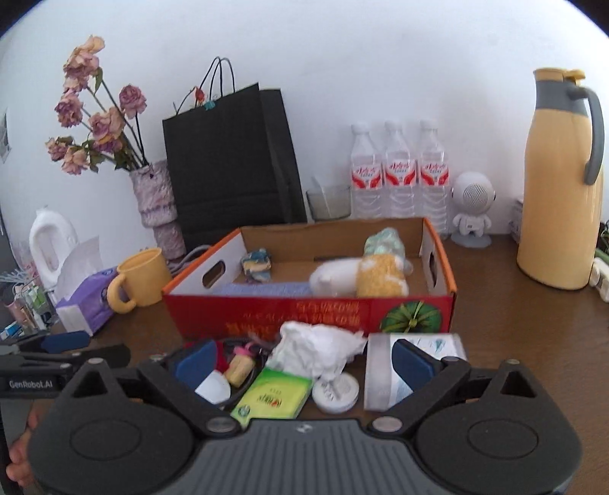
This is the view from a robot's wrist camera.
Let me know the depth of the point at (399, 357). 12.0 centimeters
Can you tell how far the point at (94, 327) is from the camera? 37.8 centimeters
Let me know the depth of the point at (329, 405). 22.0 centimeters
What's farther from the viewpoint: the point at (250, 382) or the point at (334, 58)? the point at (334, 58)
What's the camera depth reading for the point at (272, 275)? 47.0 centimeters
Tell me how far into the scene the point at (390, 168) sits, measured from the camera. 45.7 centimeters
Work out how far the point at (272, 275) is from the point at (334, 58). 43.5 centimeters
